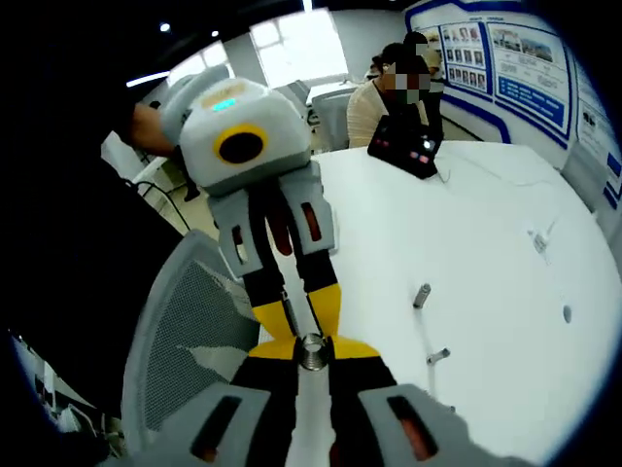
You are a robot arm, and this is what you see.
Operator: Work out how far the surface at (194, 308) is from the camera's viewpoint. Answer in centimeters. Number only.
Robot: 26.1
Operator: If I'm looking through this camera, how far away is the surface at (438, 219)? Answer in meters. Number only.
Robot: 0.359
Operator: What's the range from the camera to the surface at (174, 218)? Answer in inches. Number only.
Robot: 92.3
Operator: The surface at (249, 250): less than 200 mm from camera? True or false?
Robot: true
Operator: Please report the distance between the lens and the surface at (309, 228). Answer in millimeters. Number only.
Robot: 127
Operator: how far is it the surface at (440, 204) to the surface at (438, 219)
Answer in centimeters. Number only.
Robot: 5.0
